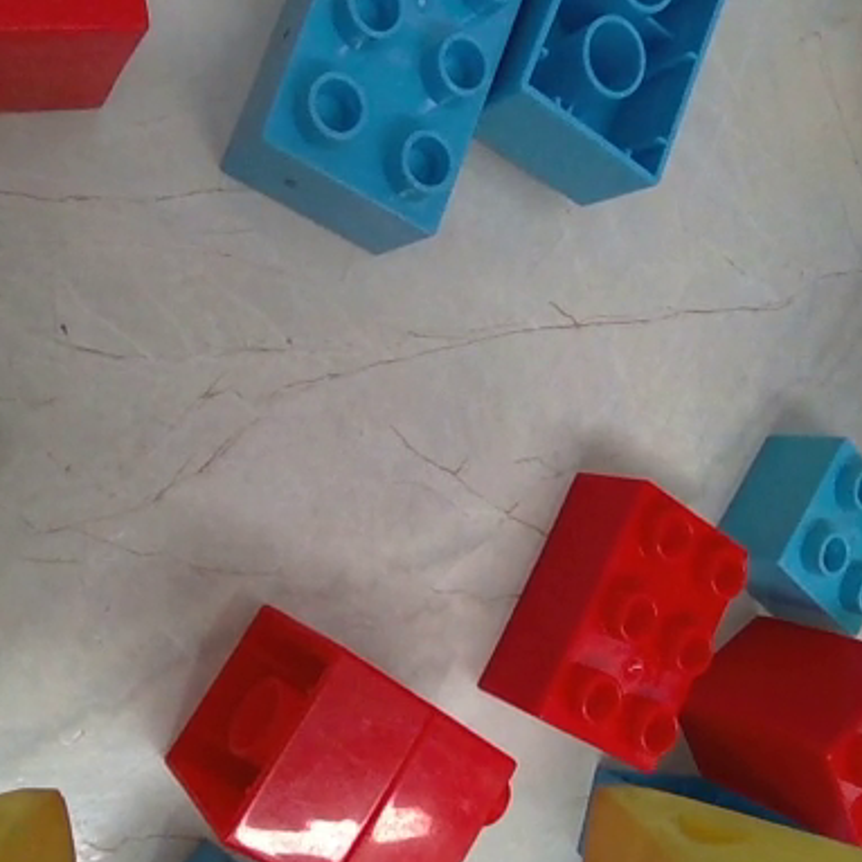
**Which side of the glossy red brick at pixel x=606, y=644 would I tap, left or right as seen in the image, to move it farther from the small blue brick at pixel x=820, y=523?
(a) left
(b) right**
b

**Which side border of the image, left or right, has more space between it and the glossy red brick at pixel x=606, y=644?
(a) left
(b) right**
a

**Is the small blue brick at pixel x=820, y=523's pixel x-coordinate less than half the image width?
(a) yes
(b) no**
b

